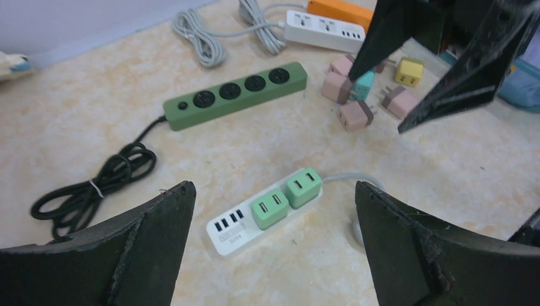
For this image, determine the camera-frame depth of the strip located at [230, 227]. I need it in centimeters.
34.5cm
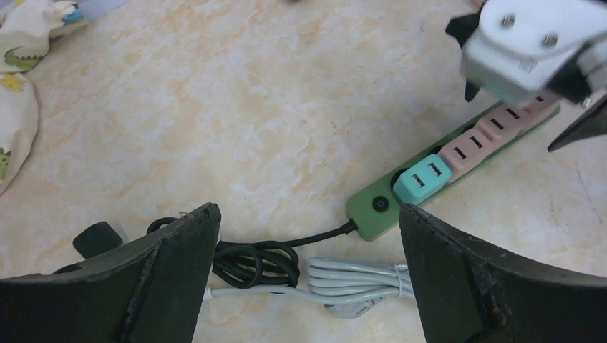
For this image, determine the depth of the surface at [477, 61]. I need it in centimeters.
14.6cm
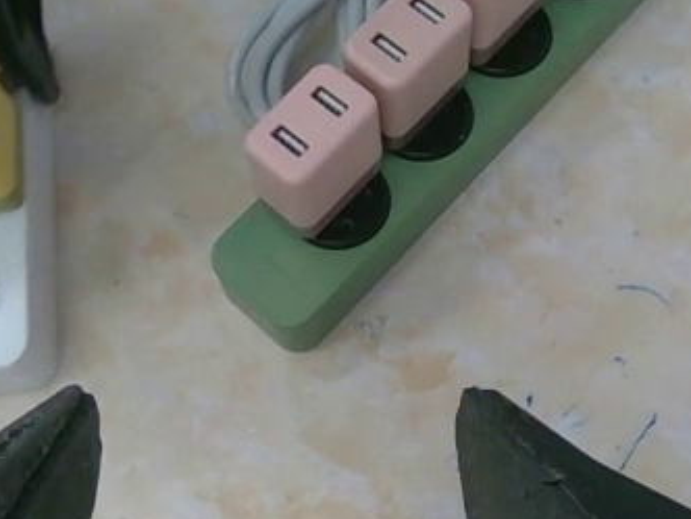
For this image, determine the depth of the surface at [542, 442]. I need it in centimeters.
11.6cm
